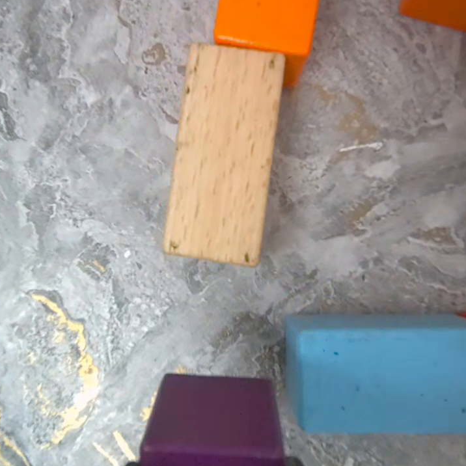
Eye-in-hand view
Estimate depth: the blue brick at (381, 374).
5 in

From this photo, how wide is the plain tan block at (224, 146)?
1 in

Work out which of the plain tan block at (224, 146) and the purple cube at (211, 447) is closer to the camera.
the purple cube

